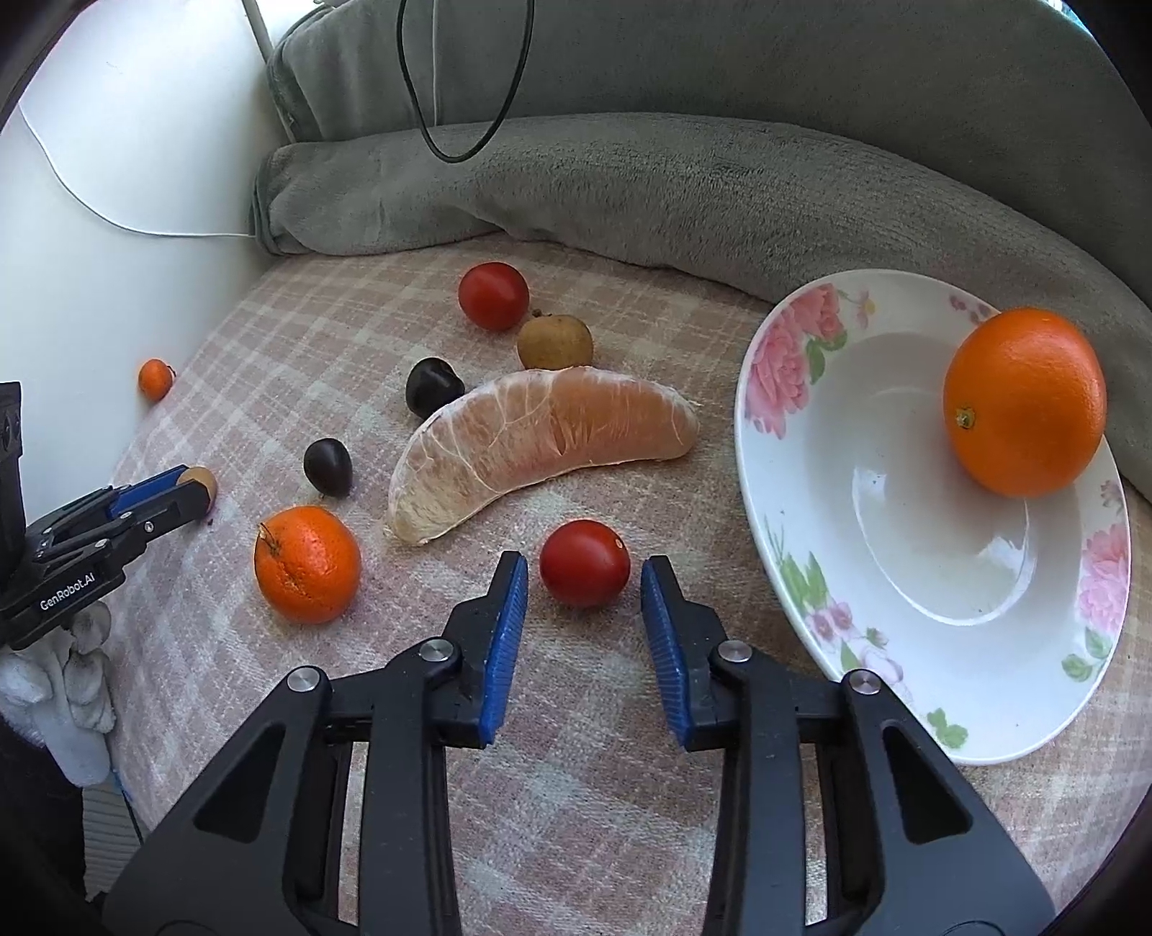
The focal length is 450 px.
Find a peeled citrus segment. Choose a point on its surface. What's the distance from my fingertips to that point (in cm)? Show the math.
Where the fingertips would meet: pixel (582, 576), depth ≈ 12.9 cm
Peeled citrus segment: pixel (530, 427), depth ≈ 14.4 cm
Forward = object depth − fingertip depth = 14.4 − 12.9 = 1.5 cm
Right of the fingertips ≈ -1.7 cm
Down from the fingertips ≈ -4.5 cm
Total distance = √(forward² + right² + down²) = √(1.5² + (-1.7)² + (-4.5)²) = 5.0 cm
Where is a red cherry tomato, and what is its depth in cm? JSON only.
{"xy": [585, 564], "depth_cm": 11.4}
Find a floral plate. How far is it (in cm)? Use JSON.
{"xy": [846, 433], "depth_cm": 13.0}
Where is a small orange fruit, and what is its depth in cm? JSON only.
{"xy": [306, 557], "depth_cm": 11.6}
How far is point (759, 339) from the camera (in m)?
0.125
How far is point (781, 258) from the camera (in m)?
0.157
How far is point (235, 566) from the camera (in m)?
0.148
